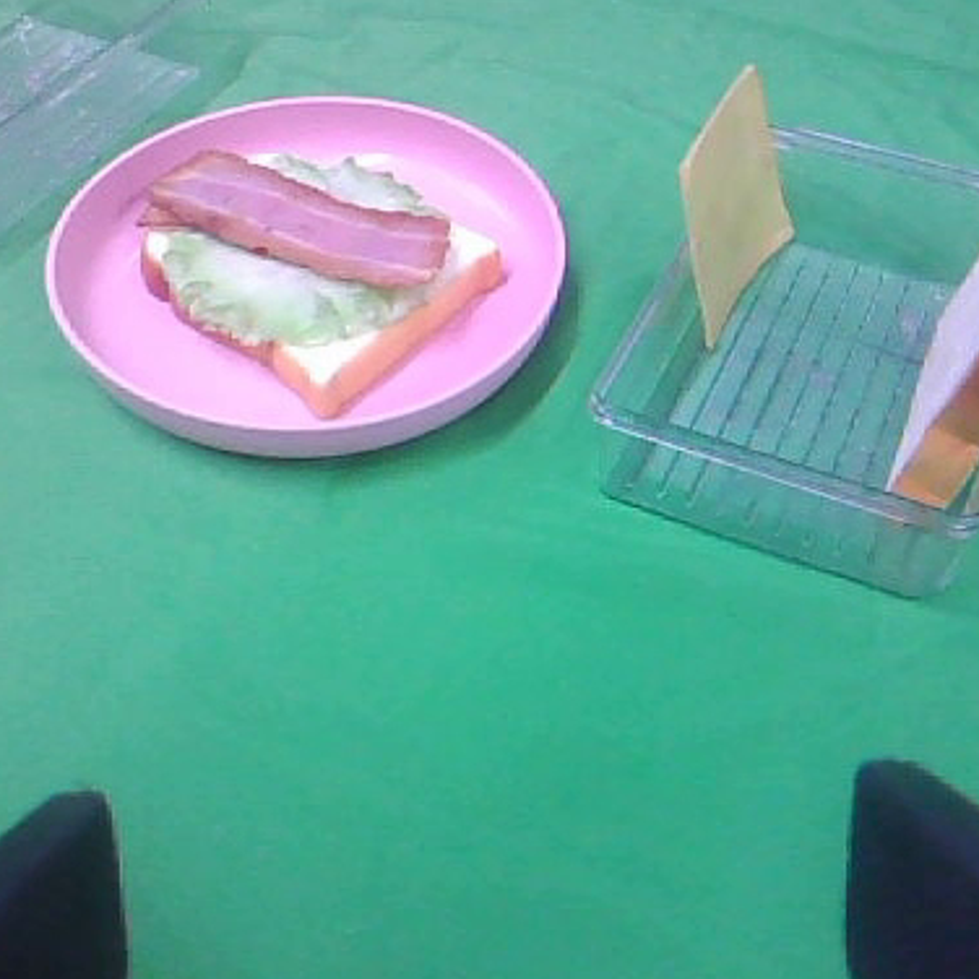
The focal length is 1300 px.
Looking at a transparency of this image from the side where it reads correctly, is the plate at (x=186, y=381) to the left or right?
left
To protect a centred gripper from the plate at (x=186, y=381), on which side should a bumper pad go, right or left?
left
